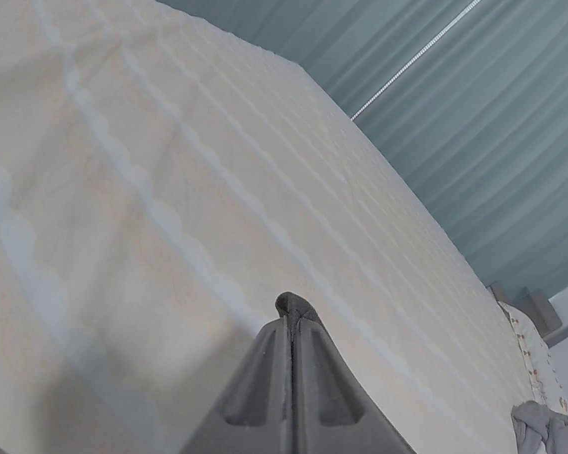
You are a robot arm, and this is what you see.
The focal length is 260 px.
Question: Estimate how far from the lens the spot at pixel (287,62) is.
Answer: 82.5 centimetres.

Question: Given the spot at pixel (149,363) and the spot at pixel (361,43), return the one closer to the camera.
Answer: The spot at pixel (149,363).

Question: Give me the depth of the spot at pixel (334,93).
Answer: 118.5 centimetres.

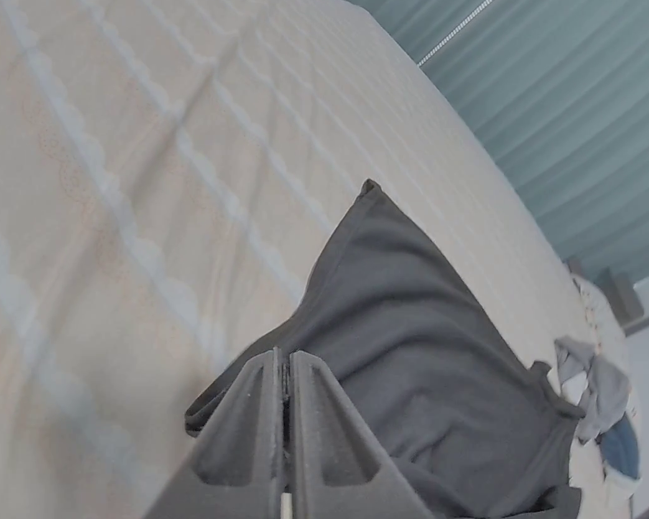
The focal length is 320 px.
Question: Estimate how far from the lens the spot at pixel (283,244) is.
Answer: 24.1 centimetres.

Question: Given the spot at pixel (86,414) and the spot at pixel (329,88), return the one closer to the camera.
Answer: The spot at pixel (86,414).

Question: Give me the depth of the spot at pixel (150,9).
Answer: 23.4 centimetres.

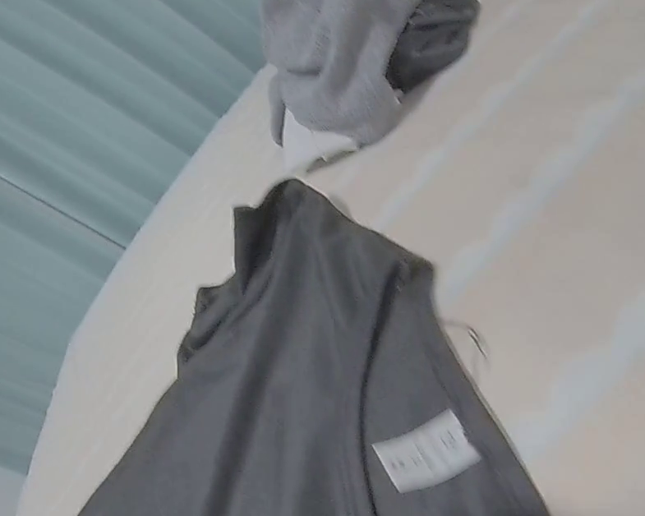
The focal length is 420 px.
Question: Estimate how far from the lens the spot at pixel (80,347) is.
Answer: 103.5 centimetres.

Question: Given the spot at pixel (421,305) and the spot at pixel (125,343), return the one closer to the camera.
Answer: The spot at pixel (421,305).

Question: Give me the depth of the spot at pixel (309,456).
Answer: 17.0 centimetres.

